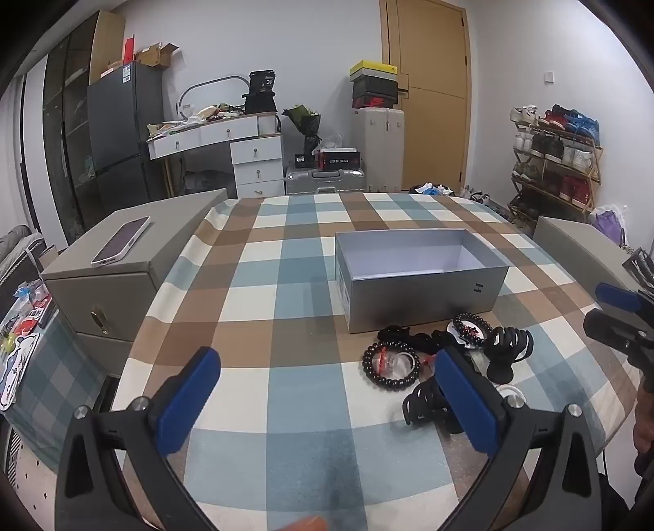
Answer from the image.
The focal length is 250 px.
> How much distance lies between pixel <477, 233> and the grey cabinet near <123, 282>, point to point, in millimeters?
Approx. 648 mm.
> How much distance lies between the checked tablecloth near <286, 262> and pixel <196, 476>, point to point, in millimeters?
Approx. 295 mm.
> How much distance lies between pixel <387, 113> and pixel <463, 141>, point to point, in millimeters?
Approx. 1141 mm.
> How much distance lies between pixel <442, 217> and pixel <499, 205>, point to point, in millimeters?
Approx. 1845 mm.
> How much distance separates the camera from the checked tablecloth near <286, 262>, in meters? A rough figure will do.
Approx. 0.36 m.
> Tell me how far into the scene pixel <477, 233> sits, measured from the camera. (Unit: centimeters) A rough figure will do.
Approx. 44 cm.
